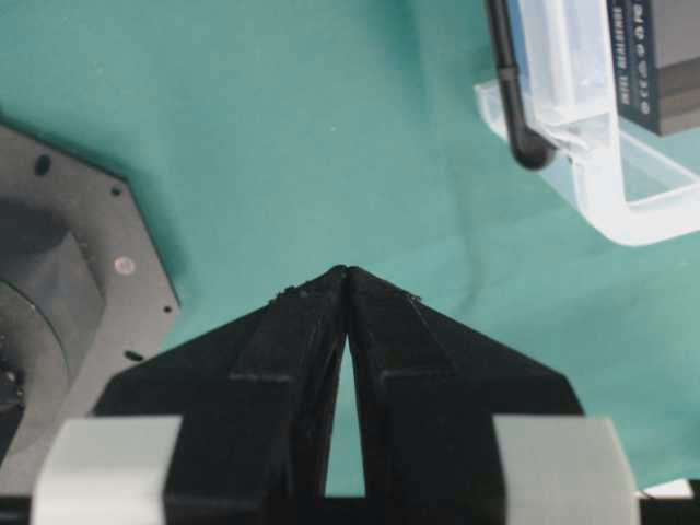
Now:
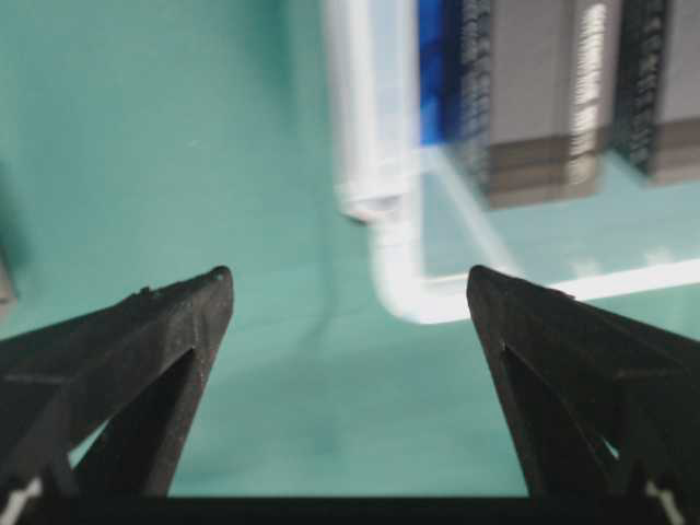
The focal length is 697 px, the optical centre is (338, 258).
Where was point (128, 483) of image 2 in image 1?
on the gripper
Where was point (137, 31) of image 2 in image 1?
[275, 26]
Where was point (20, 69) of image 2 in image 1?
[168, 79]
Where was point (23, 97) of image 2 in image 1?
[173, 106]
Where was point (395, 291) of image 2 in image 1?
[599, 218]
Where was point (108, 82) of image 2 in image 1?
[251, 80]
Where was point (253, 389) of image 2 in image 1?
hidden
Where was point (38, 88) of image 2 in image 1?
[186, 95]
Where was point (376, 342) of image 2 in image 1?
[523, 310]
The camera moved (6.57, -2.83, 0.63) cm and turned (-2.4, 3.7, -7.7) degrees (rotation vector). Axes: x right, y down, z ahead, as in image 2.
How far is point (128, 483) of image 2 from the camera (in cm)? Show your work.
In image 1: it moves with the camera, so can't triangulate
Estimated depth ≈ 12.4 cm
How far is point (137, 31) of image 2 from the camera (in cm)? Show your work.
In image 1: (275, 26)
Lens distortion: small
Corrected for the turn = (275, 26) rotated by (2.4, -3.7, 7.7) degrees = (263, -18)
Parallax in x = 263 − 137 = 126 px
Pixels from centre = 263 − 338 = -75 px
Depth = (focal length × move right − pixels from centre × move ahead) / parallax = (697 × 6.57 − (-75) × 0.63) / 126 = (4579.29 − (-47.25)) / 126 = 4626.54 / 126 = 36.7 cm
